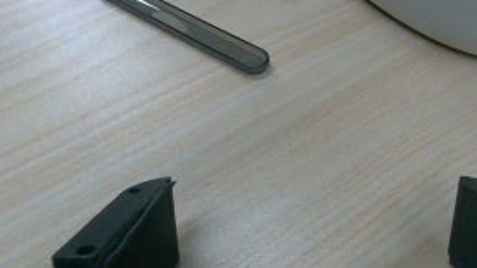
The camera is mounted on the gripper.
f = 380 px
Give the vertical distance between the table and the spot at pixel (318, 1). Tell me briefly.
It's 0 millimeters up.
